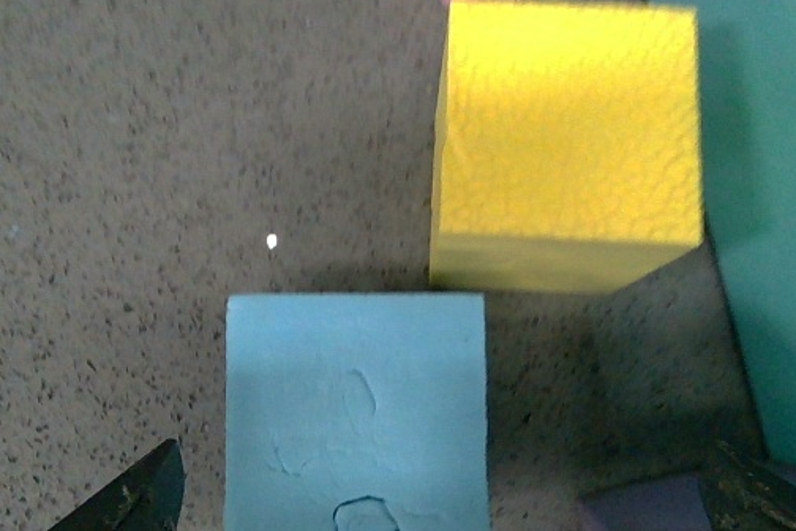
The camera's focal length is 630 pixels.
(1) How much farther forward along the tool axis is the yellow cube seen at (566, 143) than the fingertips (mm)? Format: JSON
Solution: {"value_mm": 60}
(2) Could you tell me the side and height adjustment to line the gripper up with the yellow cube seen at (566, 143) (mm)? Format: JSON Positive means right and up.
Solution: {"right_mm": 32, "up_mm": 34}
